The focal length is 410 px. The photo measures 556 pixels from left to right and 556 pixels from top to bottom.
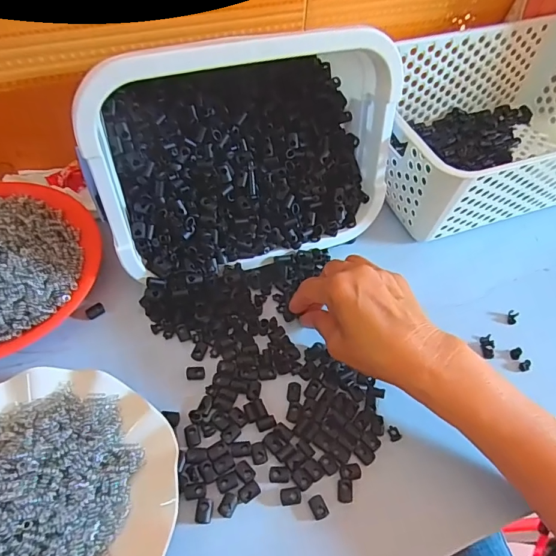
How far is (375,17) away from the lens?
0.449 metres

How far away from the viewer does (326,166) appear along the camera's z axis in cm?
38.9

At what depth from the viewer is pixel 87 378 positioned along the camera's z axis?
0.312m

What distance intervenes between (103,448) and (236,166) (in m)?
0.250

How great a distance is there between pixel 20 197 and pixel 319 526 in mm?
392

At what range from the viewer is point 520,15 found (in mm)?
484

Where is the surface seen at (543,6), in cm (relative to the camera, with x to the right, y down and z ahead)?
(30.7, -31.3, 47.5)

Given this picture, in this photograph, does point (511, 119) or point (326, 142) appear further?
point (511, 119)

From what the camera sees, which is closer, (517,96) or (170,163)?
(170,163)

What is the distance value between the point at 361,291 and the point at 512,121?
1.341 ft

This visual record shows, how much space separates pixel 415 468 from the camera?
31.7 centimetres

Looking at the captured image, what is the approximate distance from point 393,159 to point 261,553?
0.356 metres

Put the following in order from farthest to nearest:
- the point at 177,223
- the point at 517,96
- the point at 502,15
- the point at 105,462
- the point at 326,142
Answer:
the point at 517,96, the point at 502,15, the point at 326,142, the point at 177,223, the point at 105,462

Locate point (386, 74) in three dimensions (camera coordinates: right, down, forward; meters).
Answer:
(0.087, -0.162, 0.328)

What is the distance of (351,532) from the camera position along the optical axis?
28.7 cm

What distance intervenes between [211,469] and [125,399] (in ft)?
0.269

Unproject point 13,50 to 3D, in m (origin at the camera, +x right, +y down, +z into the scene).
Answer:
(-0.229, -0.197, 0.357)

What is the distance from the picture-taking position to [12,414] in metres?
0.299

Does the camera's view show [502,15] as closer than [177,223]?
No

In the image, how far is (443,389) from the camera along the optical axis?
27.5cm

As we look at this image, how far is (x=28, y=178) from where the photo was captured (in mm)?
448

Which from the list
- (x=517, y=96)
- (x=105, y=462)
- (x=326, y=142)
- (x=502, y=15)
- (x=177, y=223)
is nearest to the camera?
(x=105, y=462)

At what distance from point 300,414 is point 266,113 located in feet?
0.875
